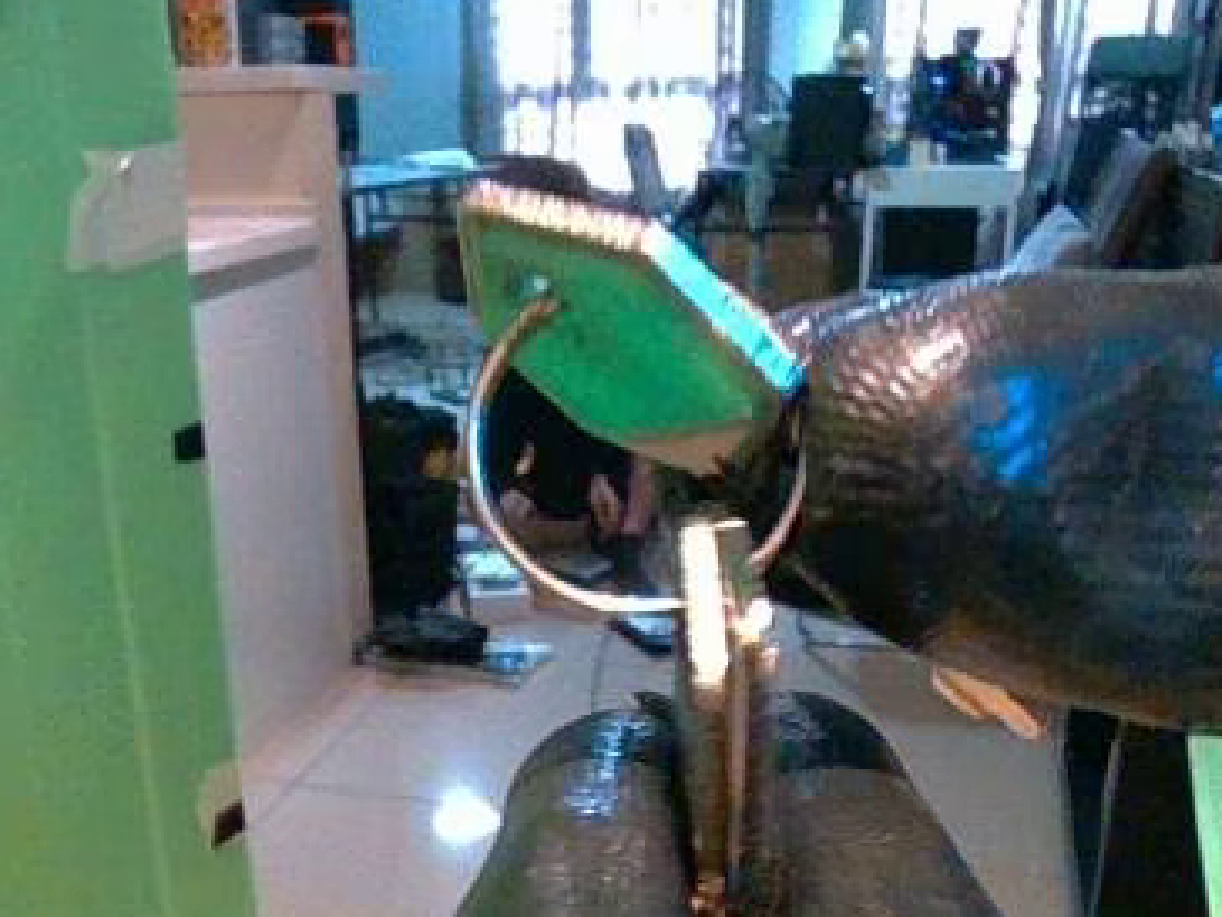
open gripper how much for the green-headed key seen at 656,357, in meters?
0.012 meters
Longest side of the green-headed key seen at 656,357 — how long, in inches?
0.8 inches
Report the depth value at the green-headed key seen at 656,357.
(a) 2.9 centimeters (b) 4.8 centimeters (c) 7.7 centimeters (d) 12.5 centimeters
(c) 7.7 centimeters
